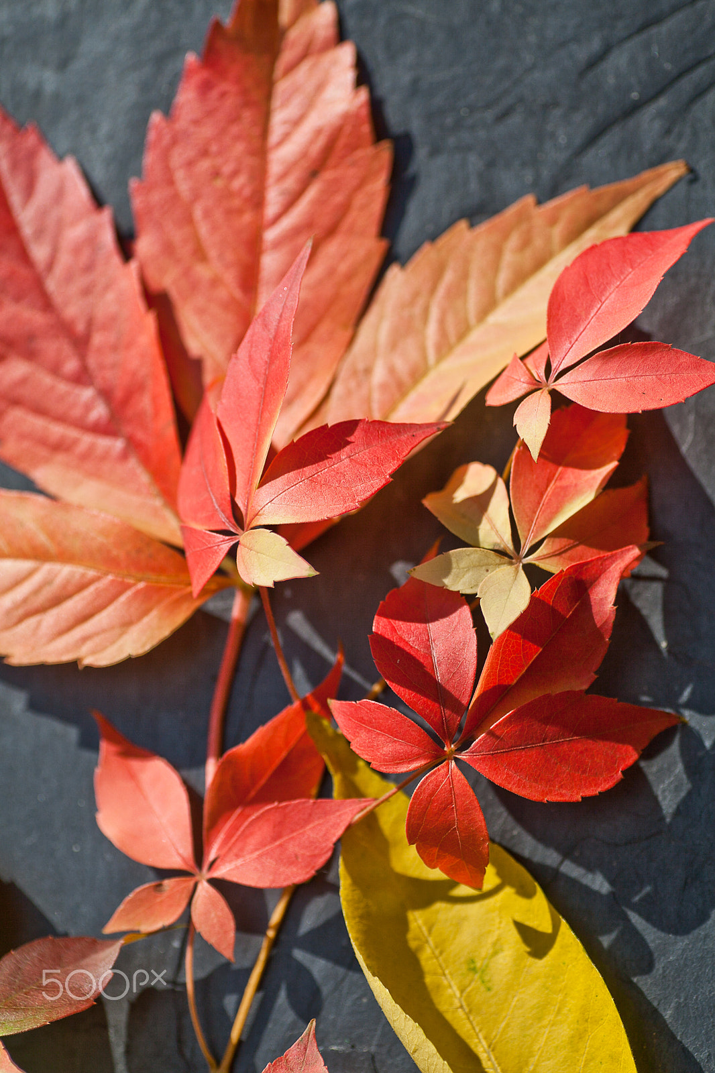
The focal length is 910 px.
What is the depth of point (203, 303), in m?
0.165
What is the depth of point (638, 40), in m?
0.154
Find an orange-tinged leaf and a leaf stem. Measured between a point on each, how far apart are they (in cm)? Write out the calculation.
Orange-tinged leaf: at (477, 300), depth ~ 15.3 cm
Leaf stem: at (225, 681), depth ~ 16.1 cm
Offset in the image plane ~ 7.8 cm
Depth offset = 16.1 - 15.3 = 0.8 cm
Straight-line distance = sqrt(offset in the image plane**2 + depth offset**2) = sqrt(7.8**2 + 0.8**2) = 7.8 cm
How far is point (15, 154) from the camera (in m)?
0.171
